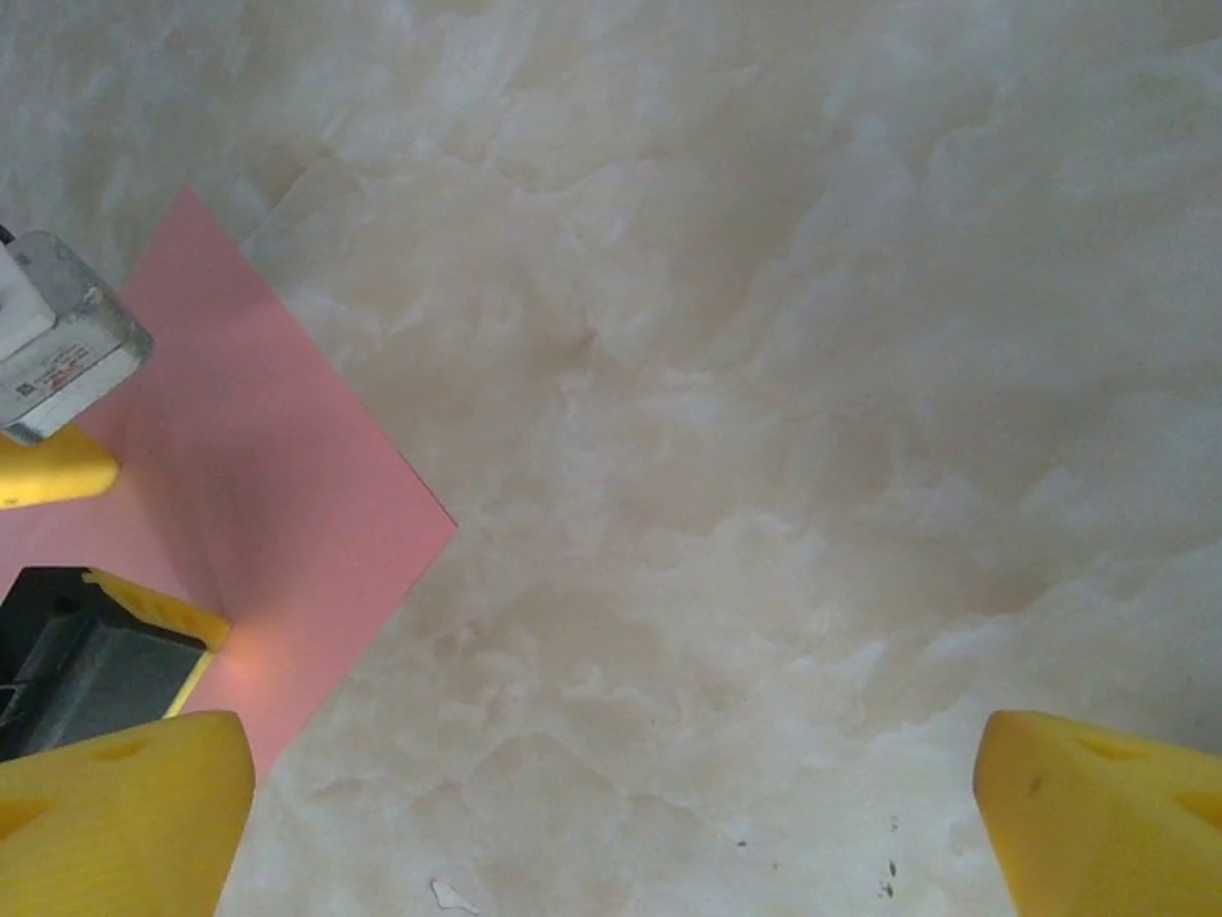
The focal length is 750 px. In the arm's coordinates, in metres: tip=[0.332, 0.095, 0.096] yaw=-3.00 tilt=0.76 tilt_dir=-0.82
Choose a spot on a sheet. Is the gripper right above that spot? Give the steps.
Sheet: at (270, 480)
Where the gripper would land: (797, 671)
Offset right in the image ~ -0.175 m
Offset up in the image ~ 0.054 m
Image right, in the arm's axes = (cos(yaw), sin(yaw)) = (cos(-3.00), sin(-3.00)) = (-0.990, -0.141)
Image up, in the arm's axes = (-sin(yaw), cos(yaw)) = (0.141, -0.990)
Move = offset right * image right + offset up * image up = -0.175 * (-0.990, -0.141) + 0.054 * (0.141, -0.990) = (0.181, -0.029) m
Target = tip + move = (0.332, 0.095) + (0.181, -0.029) = (0.513, 0.066) m
Length of the move = sqrt(0.181**2 + (-0.029)**2) = 0.183 m
Lined up (within 0.02 m)? 0.183 >= 0.02, so no
